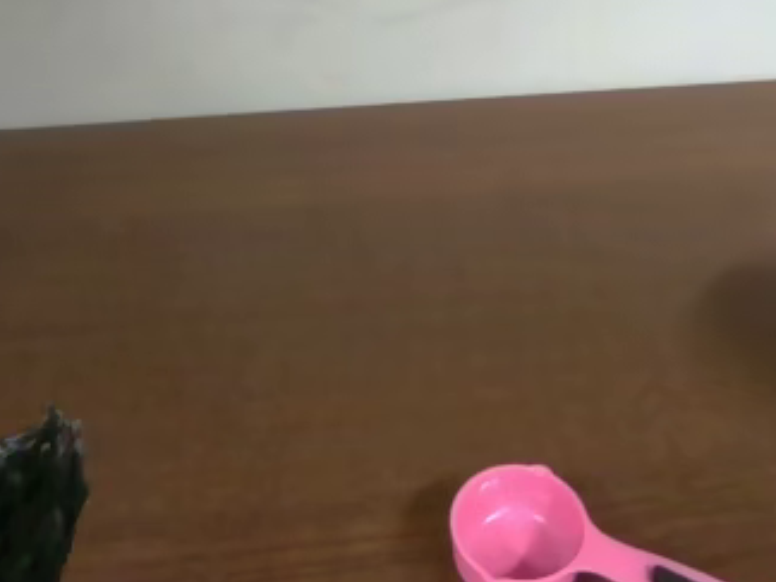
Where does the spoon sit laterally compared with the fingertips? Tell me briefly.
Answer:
Best guess: 1.0 inches right.
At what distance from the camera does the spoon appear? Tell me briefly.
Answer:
I'd say 10.7 inches.
